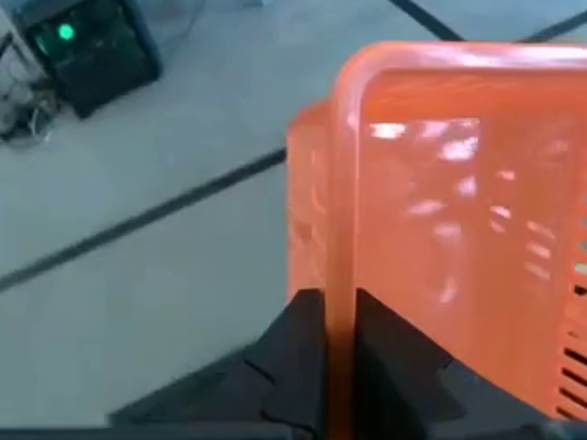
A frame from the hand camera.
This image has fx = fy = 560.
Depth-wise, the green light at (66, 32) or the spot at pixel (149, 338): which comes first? The spot at pixel (149, 338)
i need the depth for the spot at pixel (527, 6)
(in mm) 2426 mm
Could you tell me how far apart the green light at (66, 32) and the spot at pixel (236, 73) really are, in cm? 77.4 cm
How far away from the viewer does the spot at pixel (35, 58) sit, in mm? 2458 mm
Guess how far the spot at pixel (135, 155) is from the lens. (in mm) 2362 mm
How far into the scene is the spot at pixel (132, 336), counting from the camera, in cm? 173.1 cm
